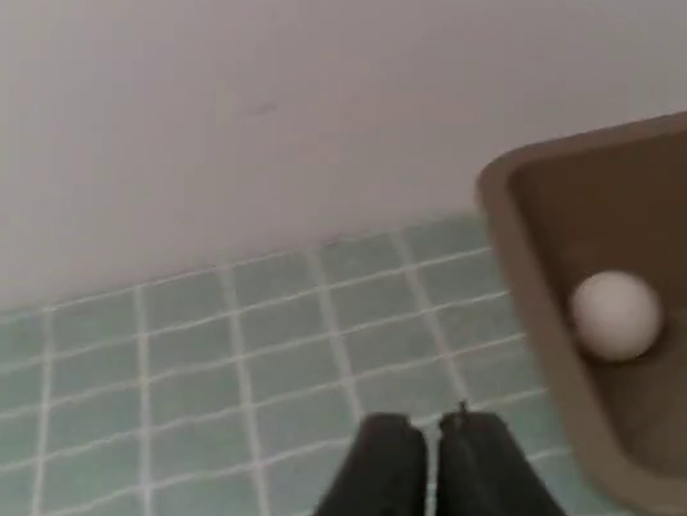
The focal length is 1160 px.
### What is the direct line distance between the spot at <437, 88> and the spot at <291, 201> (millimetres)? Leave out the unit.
101

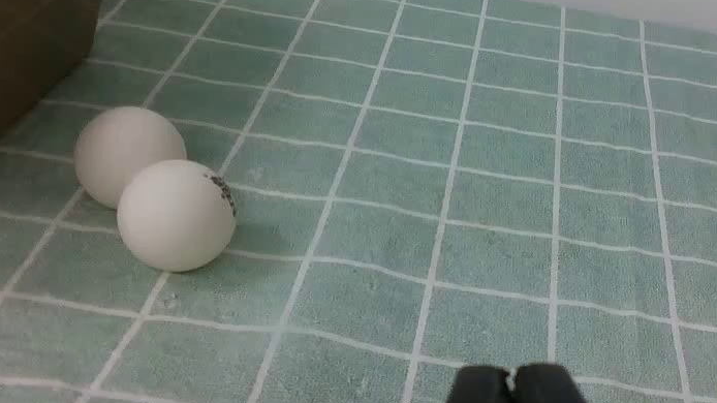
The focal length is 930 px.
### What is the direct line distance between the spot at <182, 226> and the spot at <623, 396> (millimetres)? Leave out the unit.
166

